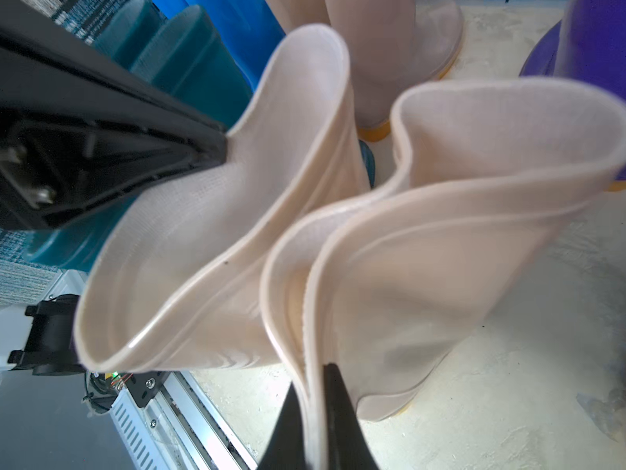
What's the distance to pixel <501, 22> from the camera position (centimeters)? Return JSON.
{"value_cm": 41}
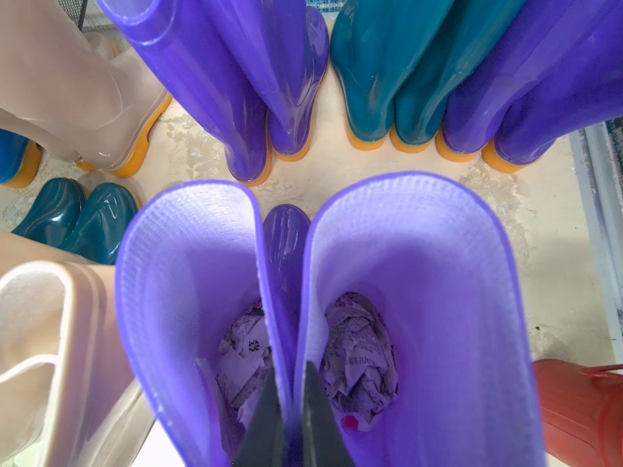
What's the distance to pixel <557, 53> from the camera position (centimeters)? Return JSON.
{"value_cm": 21}
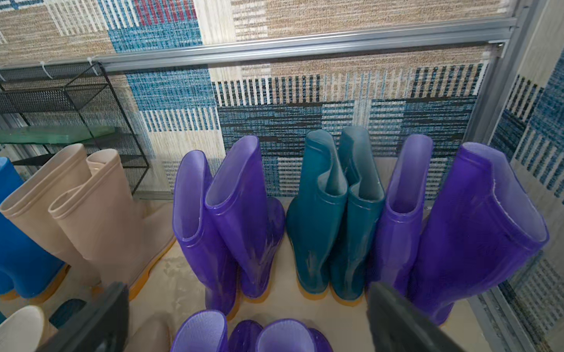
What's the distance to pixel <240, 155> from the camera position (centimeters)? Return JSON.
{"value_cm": 42}
